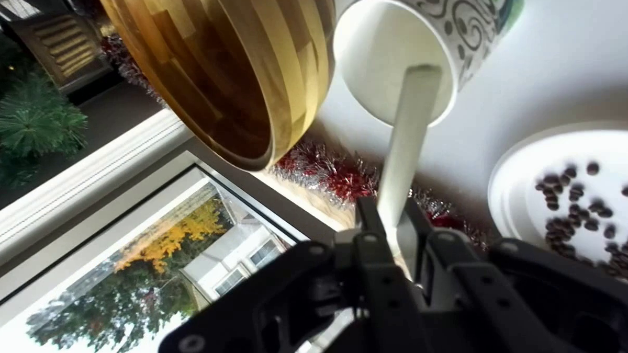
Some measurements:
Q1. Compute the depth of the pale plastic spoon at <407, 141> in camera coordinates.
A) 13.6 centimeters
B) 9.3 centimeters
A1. A

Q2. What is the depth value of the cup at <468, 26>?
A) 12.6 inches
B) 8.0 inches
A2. B

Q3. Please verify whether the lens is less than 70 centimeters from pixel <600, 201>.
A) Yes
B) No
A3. A

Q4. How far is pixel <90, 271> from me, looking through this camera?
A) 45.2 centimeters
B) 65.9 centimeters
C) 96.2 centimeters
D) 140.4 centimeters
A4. C

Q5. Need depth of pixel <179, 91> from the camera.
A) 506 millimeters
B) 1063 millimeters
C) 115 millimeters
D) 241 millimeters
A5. A

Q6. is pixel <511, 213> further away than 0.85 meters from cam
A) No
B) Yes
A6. A

